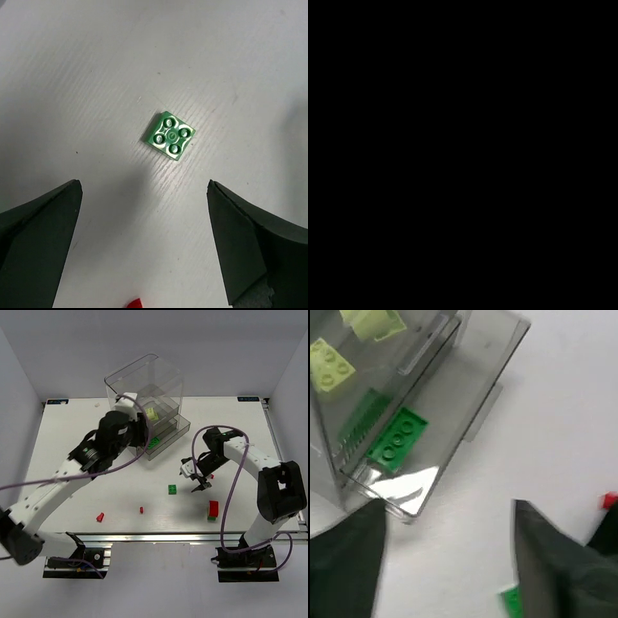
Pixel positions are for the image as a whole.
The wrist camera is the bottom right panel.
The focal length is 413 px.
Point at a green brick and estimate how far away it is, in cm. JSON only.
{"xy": [396, 439], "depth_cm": 40.2}
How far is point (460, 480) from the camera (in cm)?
47.1
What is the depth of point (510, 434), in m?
0.504
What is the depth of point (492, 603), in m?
0.435
